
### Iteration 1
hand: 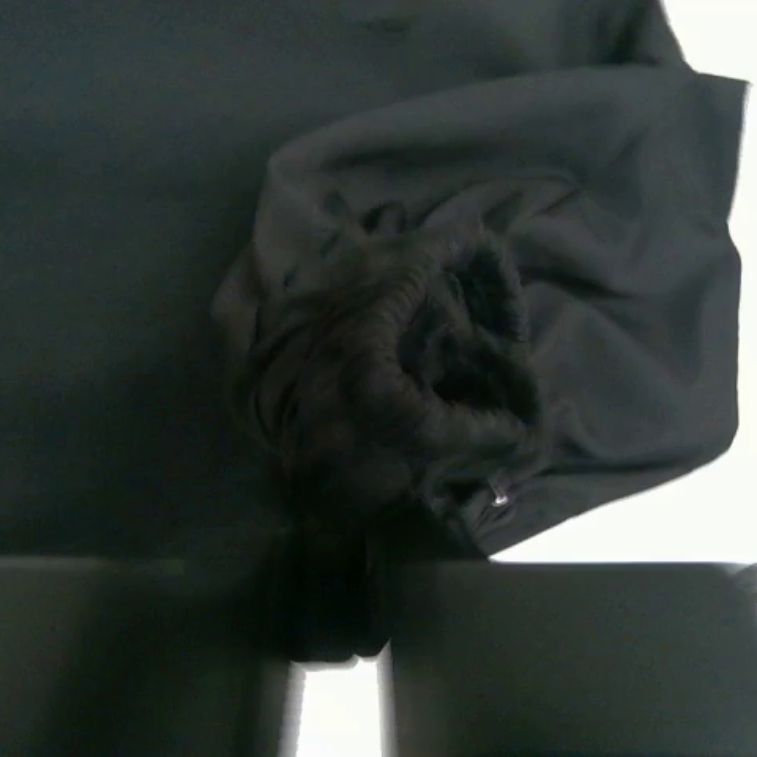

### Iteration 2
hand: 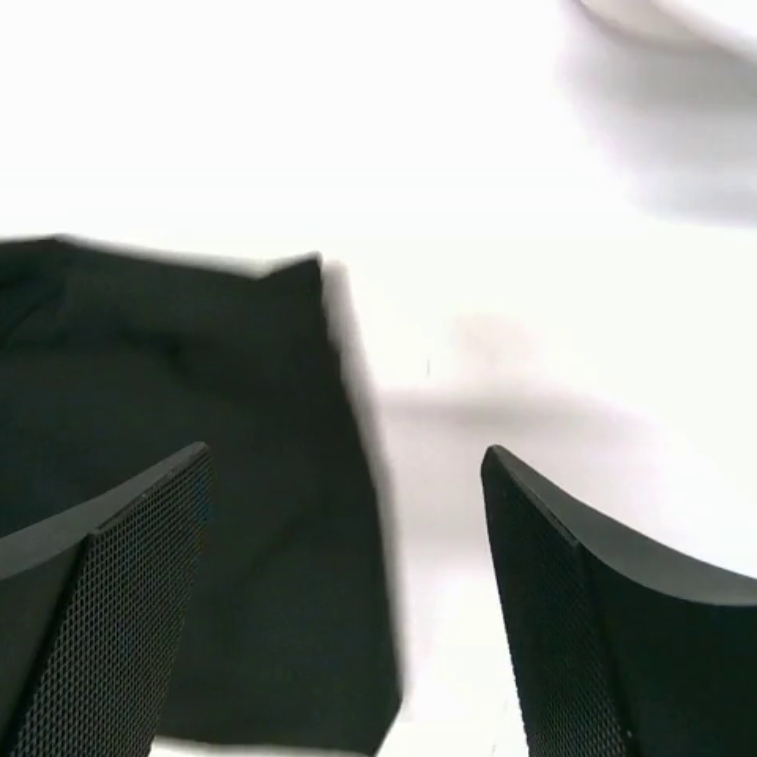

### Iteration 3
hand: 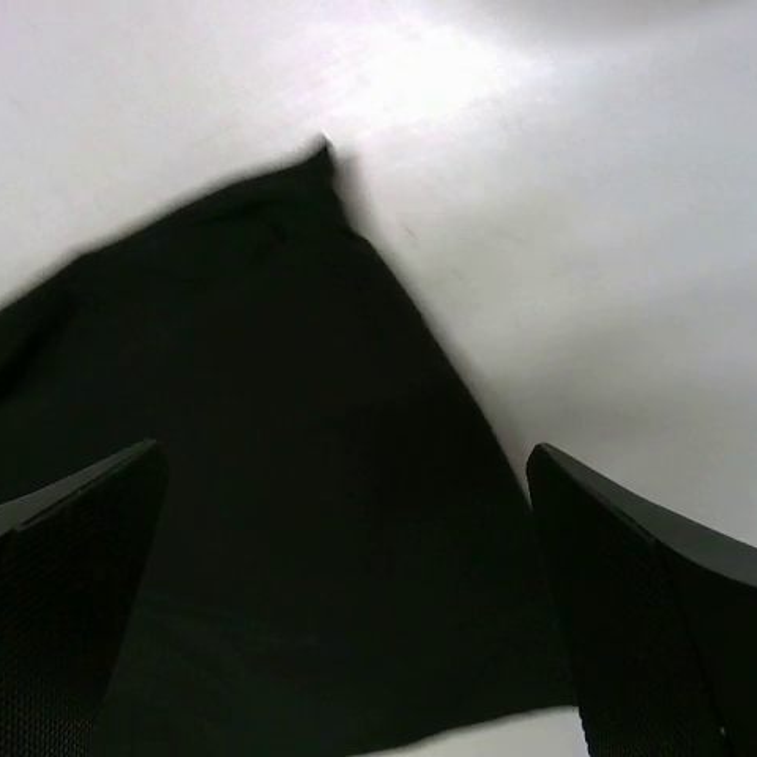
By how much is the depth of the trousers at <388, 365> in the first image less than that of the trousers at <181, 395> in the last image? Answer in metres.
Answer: 0.154
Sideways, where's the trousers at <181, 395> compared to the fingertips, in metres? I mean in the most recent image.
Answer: left: 0.080
